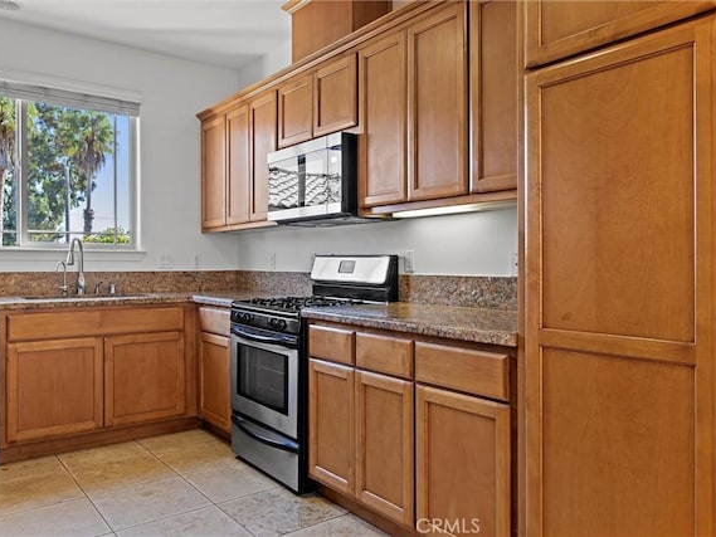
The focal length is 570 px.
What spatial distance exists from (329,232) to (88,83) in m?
2.03

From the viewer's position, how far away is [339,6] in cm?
316

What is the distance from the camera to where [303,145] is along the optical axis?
10.6 feet

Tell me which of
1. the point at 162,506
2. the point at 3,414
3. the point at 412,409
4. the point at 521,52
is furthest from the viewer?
the point at 3,414

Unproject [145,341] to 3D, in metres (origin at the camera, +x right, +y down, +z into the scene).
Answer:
(-1.37, 0.47, 3.68)

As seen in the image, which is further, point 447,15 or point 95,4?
point 95,4

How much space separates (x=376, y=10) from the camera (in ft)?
10.4

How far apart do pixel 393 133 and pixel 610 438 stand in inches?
66.5

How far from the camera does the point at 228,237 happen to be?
473 centimetres

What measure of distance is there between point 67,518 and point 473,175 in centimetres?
231

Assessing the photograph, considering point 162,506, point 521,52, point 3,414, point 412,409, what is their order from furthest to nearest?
point 3,414
point 162,506
point 412,409
point 521,52

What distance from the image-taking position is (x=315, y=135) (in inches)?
128

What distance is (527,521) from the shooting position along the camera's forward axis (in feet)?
5.86

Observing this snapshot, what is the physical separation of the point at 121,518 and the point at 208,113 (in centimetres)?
295

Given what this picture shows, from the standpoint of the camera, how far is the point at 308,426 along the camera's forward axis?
2.73 metres

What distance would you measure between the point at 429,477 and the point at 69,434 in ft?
7.82

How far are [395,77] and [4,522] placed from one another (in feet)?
8.72

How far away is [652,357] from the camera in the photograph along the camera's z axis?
149cm

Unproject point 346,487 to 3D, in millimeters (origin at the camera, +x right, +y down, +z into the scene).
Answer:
(-50, 957, 2510)

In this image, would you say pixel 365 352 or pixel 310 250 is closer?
pixel 365 352

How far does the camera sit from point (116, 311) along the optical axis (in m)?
3.57

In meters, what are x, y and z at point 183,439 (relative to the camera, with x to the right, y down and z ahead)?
(-1.13, 1.10, 3.70)

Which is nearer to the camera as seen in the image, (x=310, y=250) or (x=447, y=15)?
(x=447, y=15)
